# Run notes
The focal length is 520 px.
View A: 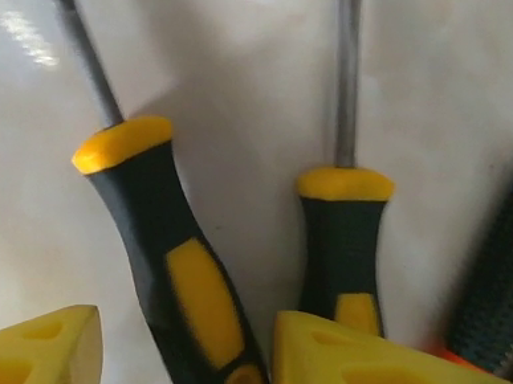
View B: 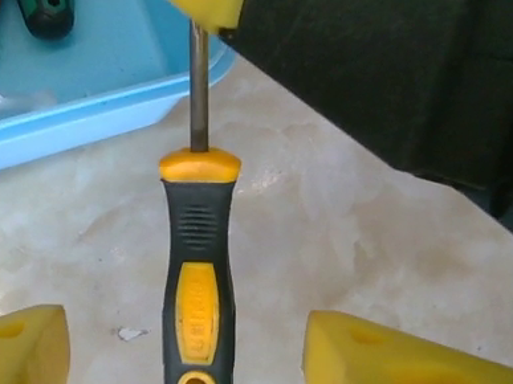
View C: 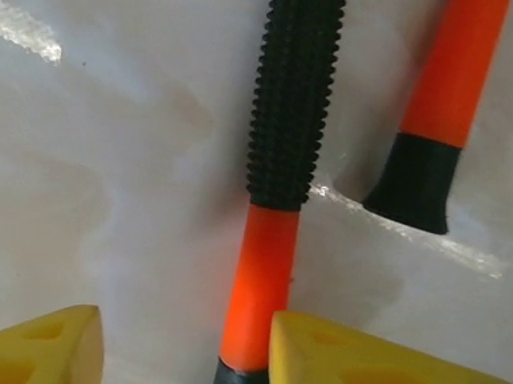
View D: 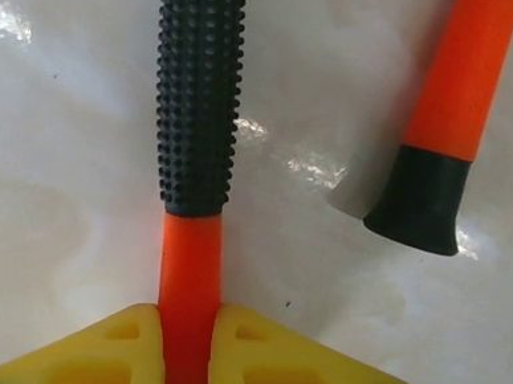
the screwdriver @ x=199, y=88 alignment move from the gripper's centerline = right 1 mm, up 47 mm
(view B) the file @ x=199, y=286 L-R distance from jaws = right 2 mm
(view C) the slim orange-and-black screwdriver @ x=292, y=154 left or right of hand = right
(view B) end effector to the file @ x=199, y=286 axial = 10 mm
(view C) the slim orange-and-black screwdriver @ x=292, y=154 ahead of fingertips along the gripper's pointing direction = 13 mm
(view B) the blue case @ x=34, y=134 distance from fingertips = 87 mm
